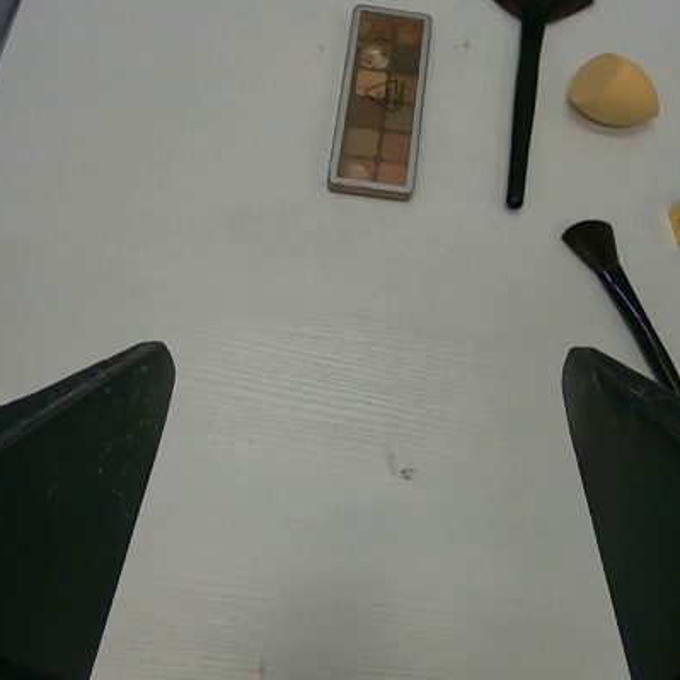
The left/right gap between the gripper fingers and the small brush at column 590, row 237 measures twelve centimetres to the right.
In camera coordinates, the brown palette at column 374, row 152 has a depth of forty centimetres.
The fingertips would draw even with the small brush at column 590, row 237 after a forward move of nineteen centimetres.
